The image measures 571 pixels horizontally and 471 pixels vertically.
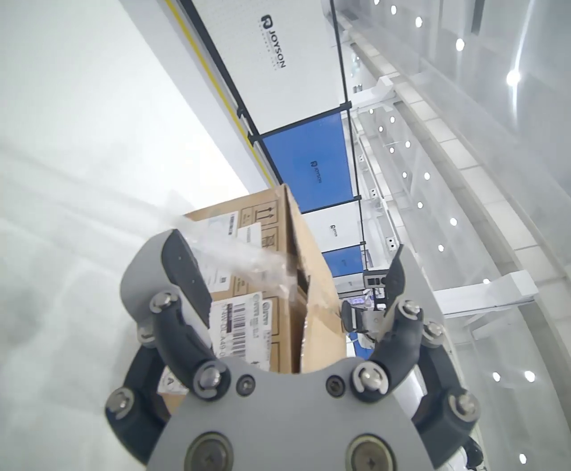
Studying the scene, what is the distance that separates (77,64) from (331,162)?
8.978ft

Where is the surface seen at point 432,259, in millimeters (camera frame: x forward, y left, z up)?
(5569, -3721, -635)

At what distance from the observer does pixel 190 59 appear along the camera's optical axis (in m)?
1.524

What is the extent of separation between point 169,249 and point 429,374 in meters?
0.109

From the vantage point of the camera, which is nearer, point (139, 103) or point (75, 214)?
point (75, 214)

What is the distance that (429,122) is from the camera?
17.481ft

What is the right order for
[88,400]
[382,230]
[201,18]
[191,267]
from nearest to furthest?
1. [191,267]
2. [88,400]
3. [201,18]
4. [382,230]

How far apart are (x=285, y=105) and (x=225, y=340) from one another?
8.087ft

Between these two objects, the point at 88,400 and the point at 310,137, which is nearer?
the point at 88,400

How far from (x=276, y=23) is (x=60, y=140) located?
2.173 metres

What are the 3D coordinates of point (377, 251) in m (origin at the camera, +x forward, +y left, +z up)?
(5.952, -2.409, -0.455)

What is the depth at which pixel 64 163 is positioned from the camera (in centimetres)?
17.6

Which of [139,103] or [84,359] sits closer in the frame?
[84,359]

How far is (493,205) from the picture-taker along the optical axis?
4110 mm

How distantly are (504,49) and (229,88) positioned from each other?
4.832m

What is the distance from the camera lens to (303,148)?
101.10 inches

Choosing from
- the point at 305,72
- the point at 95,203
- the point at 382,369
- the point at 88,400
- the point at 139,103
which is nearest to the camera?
the point at 382,369

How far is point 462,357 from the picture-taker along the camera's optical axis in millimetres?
4863

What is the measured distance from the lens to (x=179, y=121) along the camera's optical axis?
0.344m

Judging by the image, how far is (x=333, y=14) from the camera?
1.601m

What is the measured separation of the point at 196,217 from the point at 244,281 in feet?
0.450

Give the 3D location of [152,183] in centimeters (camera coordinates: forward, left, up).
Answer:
(27.0, 18.0, 6.8)

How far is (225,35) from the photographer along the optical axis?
5.475 ft
